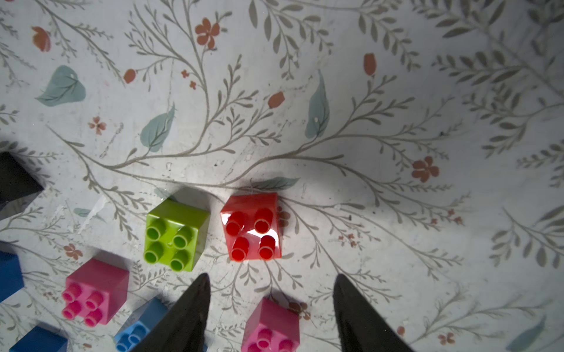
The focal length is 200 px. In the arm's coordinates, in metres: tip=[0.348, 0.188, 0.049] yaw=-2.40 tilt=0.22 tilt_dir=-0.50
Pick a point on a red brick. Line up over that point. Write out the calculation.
Red brick: pixel (251, 226)
Spot straight below the gripper: (277, 255)
Error right in the picture ≈ -0.016 m
Error up in the picture ≈ 0.017 m
Picture right, in the arm's axes = (cos(yaw), sin(yaw)) = (cos(-2.40), sin(-2.40)) = (-0.737, -0.675)
Picture up, in the arm's axes = (-sin(yaw), cos(yaw)) = (0.675, -0.737)
Move = error right × picture right + error up × picture up = -0.016 × (-0.737, -0.675) + 0.017 × (0.675, -0.737) = (0.023, -0.002) m
New position = tip + move = (0.348, 0.188) + (0.023, -0.002) = (0.371, 0.186) m
Distance to move = √(0.023² + (-0.002)²) = 0.023 m
Lined up to begin with (within 0.02 m)? 0.023 ≥ 0.02, so no
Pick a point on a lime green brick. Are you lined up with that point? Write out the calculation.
Lime green brick: pixel (174, 234)
Spot straight below the gripper: (277, 255)
Error right in the picture ≈ -0.062 m
Error up in the picture ≈ 0.009 m
Picture right, in the arm's axes = (cos(yaw), sin(yaw)) = (cos(-2.40), sin(-2.40)) = (-0.737, -0.675)
Picture up, in the arm's axes = (-sin(yaw), cos(yaw)) = (0.675, -0.737)
Move = error right × picture right + error up × picture up = -0.062 × (-0.737, -0.675) + 0.009 × (0.675, -0.737) = (0.052, 0.035) m
New position = tip + move = (0.348, 0.188) + (0.052, 0.035) = (0.400, 0.223) m
Distance to move = √(0.052² + 0.035²) = 0.063 m
Lined up (within 0.02 m)? 0.063 ≥ 0.02, so no
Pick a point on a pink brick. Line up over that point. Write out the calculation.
Pink brick: pixel (271, 326)
Spot straight below the gripper: (277, 255)
Error right in the picture ≈ -0.004 m
Error up in the picture ≈ -0.057 m
Picture right, in the arm's axes = (cos(yaw), sin(yaw)) = (cos(-2.40), sin(-2.40)) = (-0.737, -0.675)
Picture up, in the arm's axes = (-sin(yaw), cos(yaw)) = (0.675, -0.737)
Move = error right × picture right + error up × picture up = -0.004 × (-0.737, -0.675) + (-0.057) × (0.675, -0.737) = (-0.036, 0.045) m
New position = tip + move = (0.348, 0.188) + (-0.036, 0.045) = (0.312, 0.233) m
Distance to move = √((-0.036)² + 0.045²) = 0.058 m
Lined up to begin with (within 0.02 m)? 0.058 ≥ 0.02, so no
